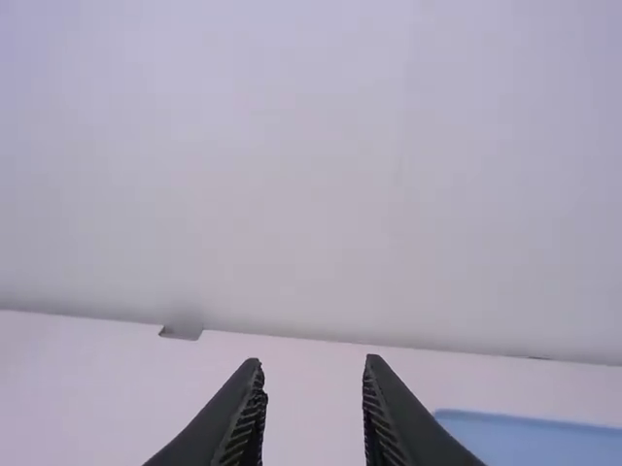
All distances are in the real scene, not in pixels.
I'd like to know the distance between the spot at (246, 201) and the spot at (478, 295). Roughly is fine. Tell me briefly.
Close to 386 millimeters.
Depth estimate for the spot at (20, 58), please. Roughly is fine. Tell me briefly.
About 532 millimeters.
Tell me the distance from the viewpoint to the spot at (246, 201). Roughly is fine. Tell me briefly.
Looks like 572 millimeters.
